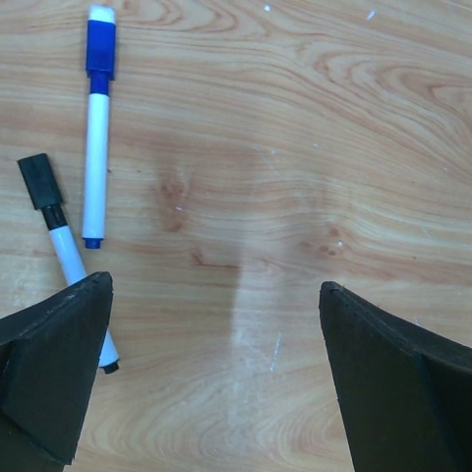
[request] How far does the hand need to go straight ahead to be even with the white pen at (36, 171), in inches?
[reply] 1.8
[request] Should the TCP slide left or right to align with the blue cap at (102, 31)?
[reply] left
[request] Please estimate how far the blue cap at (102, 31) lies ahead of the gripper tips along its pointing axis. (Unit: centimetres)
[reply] 10.2
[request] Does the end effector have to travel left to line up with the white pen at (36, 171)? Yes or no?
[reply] yes
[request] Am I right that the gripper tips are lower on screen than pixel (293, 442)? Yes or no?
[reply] no
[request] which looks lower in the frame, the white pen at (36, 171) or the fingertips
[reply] the fingertips
